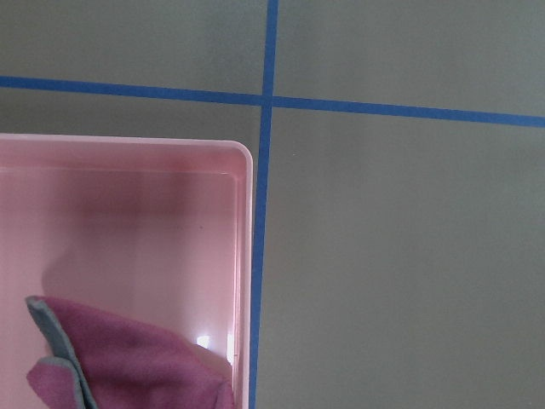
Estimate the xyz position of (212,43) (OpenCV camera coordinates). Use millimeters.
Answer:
(-58, -154, 380)

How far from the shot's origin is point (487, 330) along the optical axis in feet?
1.27

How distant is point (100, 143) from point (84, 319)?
6.26 inches

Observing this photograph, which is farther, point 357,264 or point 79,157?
point 357,264

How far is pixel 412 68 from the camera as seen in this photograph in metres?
0.39

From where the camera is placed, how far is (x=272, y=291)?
1.219 ft

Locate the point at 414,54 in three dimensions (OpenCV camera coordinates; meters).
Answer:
(0.141, -0.149, 0.392)

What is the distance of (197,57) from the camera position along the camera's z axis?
37.8 cm

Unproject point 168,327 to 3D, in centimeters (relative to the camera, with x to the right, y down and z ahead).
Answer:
(-9.5, 11.4, 35.9)

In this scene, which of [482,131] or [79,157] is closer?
[79,157]

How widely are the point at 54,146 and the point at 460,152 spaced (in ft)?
1.20

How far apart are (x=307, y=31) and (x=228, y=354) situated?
0.32m

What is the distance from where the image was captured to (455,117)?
1.285 ft

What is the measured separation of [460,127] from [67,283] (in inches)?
15.85

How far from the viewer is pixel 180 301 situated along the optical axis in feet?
1.19

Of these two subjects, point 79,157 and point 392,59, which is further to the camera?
point 392,59

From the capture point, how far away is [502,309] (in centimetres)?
38.9

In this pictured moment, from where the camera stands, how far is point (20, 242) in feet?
1.16

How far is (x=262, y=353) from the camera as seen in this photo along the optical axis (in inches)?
14.51

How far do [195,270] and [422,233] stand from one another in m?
0.22

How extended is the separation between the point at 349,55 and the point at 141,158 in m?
0.22
